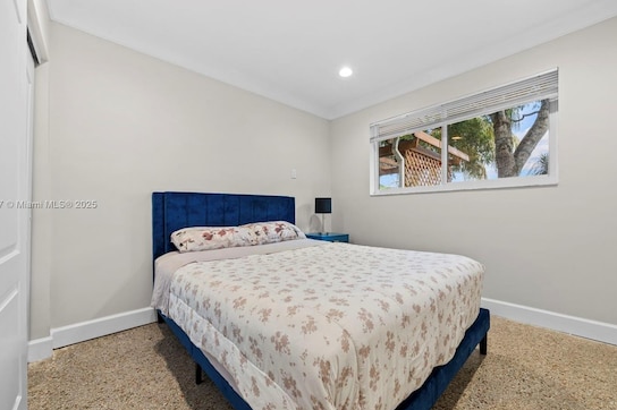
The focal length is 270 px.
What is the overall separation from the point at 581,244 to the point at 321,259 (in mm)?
2082

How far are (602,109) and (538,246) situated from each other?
3.79 ft

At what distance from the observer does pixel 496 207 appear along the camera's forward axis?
2.52m

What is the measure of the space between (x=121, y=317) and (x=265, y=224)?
1455 mm

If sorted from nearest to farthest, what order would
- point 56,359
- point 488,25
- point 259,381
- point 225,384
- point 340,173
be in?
point 259,381 → point 225,384 → point 56,359 → point 488,25 → point 340,173

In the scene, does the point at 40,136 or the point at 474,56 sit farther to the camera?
the point at 474,56

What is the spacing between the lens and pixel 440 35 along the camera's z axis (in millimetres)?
2372

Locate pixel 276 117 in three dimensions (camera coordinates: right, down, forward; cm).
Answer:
(-41, -113, 346)

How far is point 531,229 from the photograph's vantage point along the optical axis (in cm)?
233

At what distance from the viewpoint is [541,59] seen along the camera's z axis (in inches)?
89.9

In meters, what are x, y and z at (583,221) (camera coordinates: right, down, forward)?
(2.18, 0.13, 2.09)

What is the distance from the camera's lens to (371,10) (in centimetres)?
208

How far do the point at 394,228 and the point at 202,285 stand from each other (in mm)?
2487

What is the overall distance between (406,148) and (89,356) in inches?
144

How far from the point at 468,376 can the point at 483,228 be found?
1.48 m

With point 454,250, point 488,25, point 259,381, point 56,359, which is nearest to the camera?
point 259,381

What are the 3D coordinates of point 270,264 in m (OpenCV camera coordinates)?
(-0.25, 0.40, 1.81)

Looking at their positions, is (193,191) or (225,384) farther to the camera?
(193,191)

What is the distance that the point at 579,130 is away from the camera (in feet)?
6.92

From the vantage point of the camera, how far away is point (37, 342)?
1.87m

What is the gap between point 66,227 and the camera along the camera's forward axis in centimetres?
209

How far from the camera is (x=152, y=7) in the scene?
2068 mm

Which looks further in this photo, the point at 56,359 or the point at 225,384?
the point at 56,359
